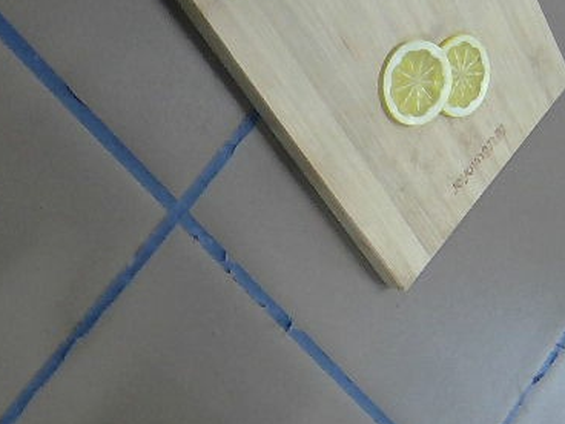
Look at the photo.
Tell me how far into the scene the point at <241, 258> sits, measured from the camera. A rough figure will do. Reply in plain English.
Answer: Looking through the camera, the point at <241, 258> is about 19 inches away.
Is the point at <536, 145> in excess of 36 inches from the lens?
Answer: no
How far off is the point at <555, 169> from whoever took this picture? A rough figure will do. Reply in plain English.
Answer: The range from the camera to the point at <555, 169> is 26 inches.
Can you tell if the point at <267, 208> is more than 42 inches away from the camera?
Answer: no
What's the depth of the point at <154, 286> in this frame? A rough figure will do. Reply in plain English.
Answer: The point at <154, 286> is at a depth of 18 inches.
In terms of distance to the camera, which is greater: the point at <71, 298> or the point at <412, 371>? Reply in plain English.
Answer: As for the point at <71, 298> and the point at <412, 371>, the farther away is the point at <412, 371>.
The point at <71, 298> is how far from the point at <555, 169>? A rough figure will do. Reply in plain English.
Answer: A string stretched from the point at <555, 169> to the point at <71, 298> would measure 18 inches.
